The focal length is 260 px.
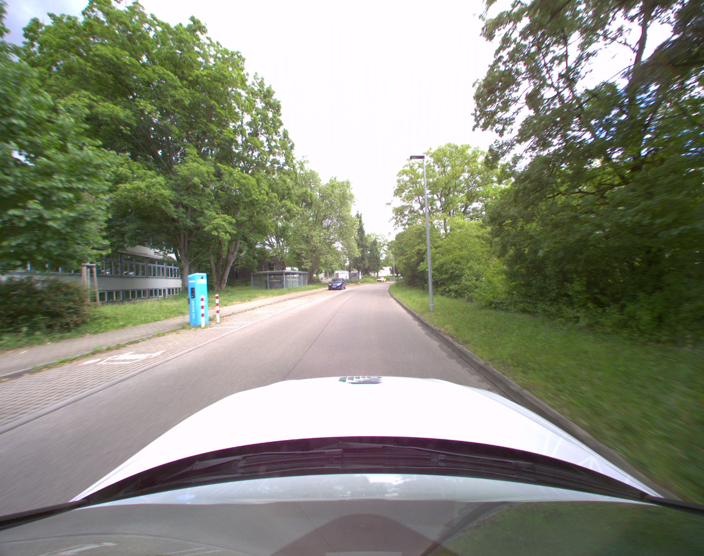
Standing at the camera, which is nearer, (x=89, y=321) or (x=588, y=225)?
(x=588, y=225)

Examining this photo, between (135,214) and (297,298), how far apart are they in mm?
11771

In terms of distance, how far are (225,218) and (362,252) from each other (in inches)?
1406

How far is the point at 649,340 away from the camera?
5.10 metres

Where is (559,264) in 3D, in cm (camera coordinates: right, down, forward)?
(585, -33, 759)

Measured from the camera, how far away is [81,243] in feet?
21.1

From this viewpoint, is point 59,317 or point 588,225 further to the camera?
point 59,317

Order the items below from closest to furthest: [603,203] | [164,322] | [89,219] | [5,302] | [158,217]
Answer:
[603,203]
[89,219]
[5,302]
[164,322]
[158,217]

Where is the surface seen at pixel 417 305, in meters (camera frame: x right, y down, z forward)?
(2.81, 1.31, 12.21)

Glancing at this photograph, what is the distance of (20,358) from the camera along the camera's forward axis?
5350 millimetres

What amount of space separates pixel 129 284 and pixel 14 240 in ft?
96.0

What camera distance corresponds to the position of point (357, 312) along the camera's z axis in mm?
11623

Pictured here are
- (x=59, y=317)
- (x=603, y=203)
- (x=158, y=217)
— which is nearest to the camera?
(x=603, y=203)

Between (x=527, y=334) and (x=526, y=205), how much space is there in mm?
3366

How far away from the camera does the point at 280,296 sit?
22.2 meters

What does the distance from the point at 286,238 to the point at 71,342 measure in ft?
74.2

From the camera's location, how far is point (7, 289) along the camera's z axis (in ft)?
22.1

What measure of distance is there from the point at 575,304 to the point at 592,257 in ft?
4.34

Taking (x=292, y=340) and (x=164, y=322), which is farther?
(x=164, y=322)

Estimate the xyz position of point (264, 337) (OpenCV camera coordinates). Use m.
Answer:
(-2.44, 1.61, 7.00)

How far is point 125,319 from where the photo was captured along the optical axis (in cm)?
957

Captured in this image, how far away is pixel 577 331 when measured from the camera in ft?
19.7

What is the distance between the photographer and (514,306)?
30.8ft
